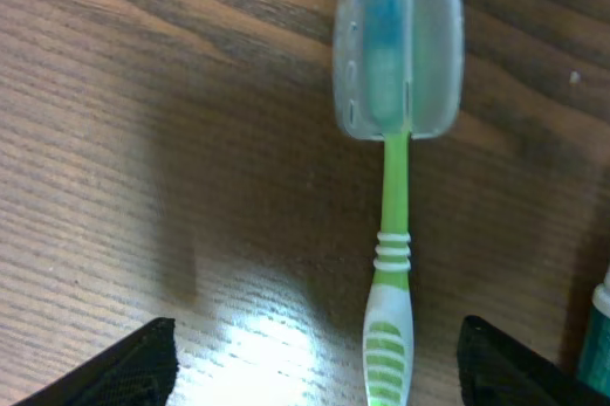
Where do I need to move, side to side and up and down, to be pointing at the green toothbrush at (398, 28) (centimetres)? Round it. 2 to the right and 7 up
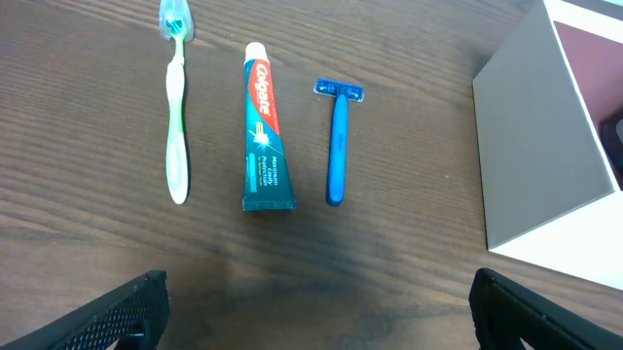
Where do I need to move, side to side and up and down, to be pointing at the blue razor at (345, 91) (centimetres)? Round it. 3 to the right and 2 up
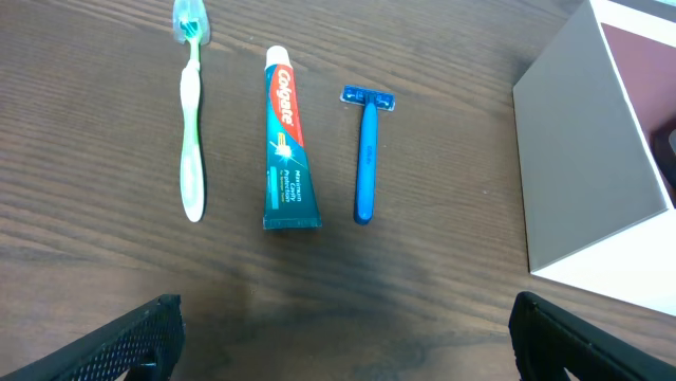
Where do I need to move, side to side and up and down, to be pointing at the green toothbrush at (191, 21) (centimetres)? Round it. 11 to the left and 7 up
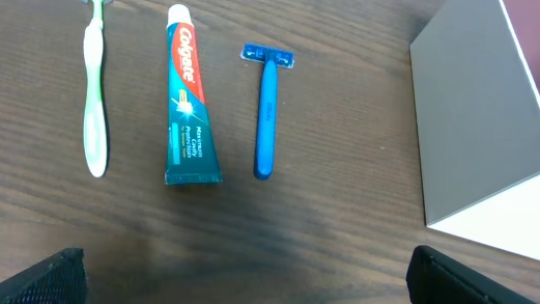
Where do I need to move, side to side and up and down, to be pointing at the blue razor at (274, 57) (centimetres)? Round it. 3 to the right and 2 up
